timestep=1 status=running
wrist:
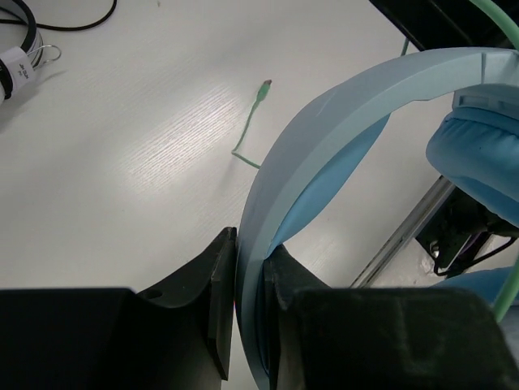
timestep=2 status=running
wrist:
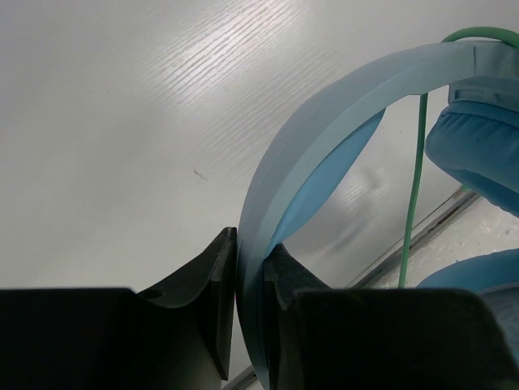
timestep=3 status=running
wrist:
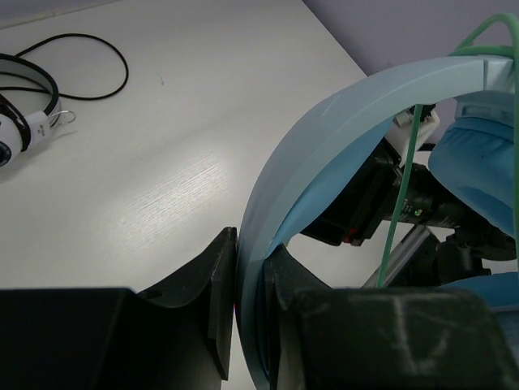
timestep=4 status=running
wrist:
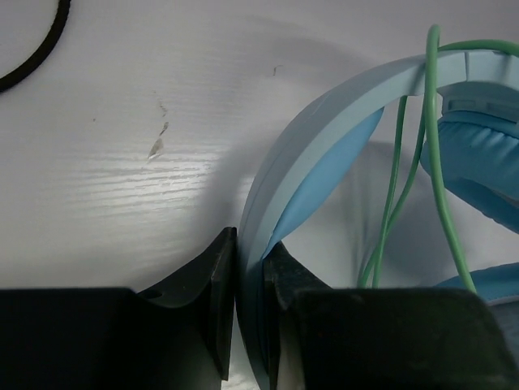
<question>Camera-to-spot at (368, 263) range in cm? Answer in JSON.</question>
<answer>{"answer_cm": 18.9}</answer>
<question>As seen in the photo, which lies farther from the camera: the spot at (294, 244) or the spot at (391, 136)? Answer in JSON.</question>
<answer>{"answer": "spot at (391, 136)"}</answer>
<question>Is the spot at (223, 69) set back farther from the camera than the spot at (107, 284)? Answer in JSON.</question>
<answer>{"answer": true}</answer>
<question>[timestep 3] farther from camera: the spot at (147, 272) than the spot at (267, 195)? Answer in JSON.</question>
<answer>{"answer": true}</answer>
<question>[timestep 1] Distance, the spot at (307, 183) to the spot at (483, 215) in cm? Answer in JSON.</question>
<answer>{"answer_cm": 49.6}</answer>
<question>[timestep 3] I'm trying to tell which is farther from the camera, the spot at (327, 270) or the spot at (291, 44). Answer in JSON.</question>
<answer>{"answer": "spot at (291, 44)"}</answer>
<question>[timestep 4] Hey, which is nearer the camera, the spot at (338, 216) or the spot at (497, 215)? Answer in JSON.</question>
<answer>{"answer": "spot at (497, 215)"}</answer>
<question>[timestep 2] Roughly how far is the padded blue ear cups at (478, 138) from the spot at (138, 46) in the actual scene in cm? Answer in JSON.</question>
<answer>{"answer_cm": 27.7}</answer>
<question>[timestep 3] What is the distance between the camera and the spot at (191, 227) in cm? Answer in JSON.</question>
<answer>{"answer_cm": 49.4}</answer>
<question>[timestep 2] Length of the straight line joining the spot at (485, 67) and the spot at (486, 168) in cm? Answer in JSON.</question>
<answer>{"answer_cm": 4.6}</answer>
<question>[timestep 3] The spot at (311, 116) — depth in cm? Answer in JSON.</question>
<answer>{"answer_cm": 11.1}</answer>
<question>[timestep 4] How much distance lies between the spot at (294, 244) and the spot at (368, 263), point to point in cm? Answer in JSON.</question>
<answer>{"answer_cm": 5.1}</answer>
